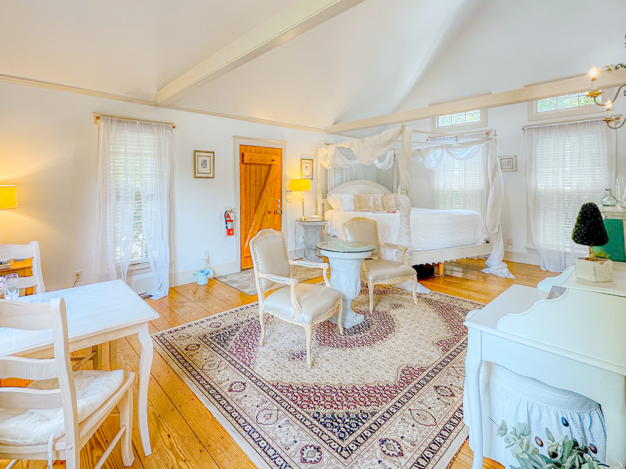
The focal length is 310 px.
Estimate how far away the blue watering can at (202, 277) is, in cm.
432.0
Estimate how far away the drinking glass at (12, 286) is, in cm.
156.0
